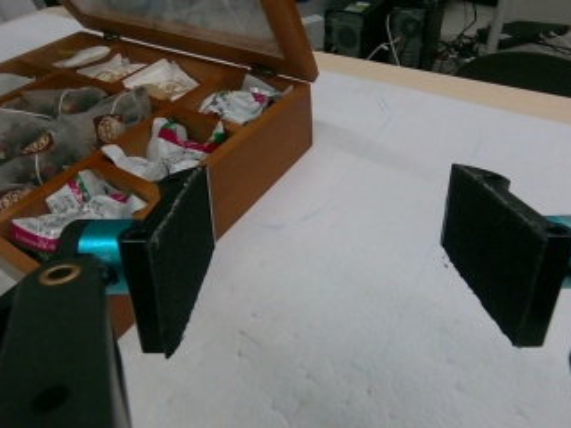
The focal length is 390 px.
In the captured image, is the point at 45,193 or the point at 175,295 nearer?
the point at 175,295

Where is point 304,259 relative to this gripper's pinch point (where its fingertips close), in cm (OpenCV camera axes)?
(-0.2, 2.0, 11.0)

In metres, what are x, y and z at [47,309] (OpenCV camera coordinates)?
(-0.038, 0.015, 0.063)

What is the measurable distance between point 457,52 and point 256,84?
1872 mm

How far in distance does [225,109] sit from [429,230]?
14.7 centimetres

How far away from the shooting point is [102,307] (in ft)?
0.209

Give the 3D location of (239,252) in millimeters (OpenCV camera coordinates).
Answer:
(-27, 23, 230)

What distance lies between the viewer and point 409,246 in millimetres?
221

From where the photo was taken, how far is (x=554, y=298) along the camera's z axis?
2.90 inches

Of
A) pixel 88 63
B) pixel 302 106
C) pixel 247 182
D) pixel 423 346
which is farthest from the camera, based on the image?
pixel 88 63

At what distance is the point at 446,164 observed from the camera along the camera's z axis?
0.881 ft

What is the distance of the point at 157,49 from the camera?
32.6 cm

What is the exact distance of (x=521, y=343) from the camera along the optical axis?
3.06 inches

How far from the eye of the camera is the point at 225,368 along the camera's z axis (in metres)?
0.181

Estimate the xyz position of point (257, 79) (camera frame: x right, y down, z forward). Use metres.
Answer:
(-0.019, -0.095, 0.274)

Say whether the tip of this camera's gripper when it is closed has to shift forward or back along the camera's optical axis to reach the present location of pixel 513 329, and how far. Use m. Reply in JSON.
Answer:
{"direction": "back", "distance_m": 0.033}

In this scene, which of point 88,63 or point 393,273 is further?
point 88,63

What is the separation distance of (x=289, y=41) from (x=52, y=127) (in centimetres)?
15.5

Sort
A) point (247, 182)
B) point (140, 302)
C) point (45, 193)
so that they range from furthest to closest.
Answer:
point (247, 182), point (45, 193), point (140, 302)

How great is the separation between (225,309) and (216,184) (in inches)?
2.69

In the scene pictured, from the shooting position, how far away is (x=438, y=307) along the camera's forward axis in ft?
0.629

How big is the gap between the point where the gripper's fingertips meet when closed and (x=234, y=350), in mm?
102

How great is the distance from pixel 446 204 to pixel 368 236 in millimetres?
124

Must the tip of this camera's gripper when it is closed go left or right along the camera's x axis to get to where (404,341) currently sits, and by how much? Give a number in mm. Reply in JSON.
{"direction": "right", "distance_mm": 44}

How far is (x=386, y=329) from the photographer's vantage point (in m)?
0.187

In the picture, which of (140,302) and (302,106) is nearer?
(140,302)
